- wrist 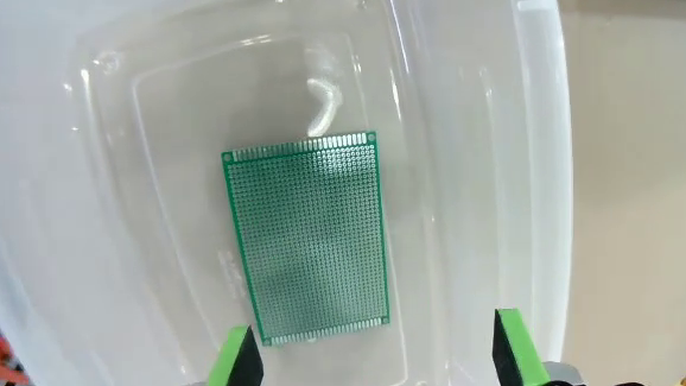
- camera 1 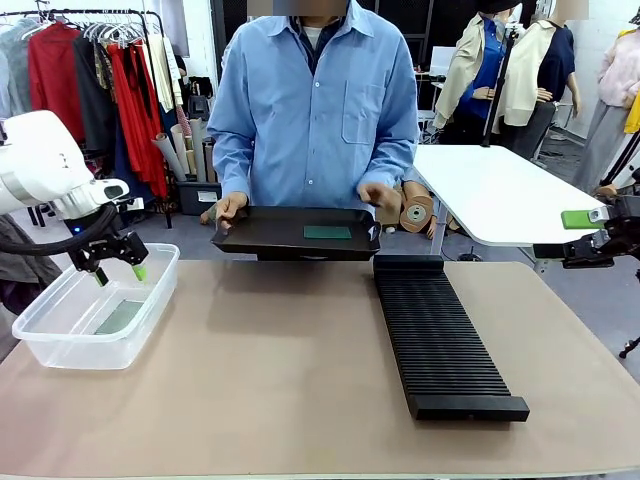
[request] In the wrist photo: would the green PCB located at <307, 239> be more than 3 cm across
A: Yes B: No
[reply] A
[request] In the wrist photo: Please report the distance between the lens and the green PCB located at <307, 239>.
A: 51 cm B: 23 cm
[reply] B
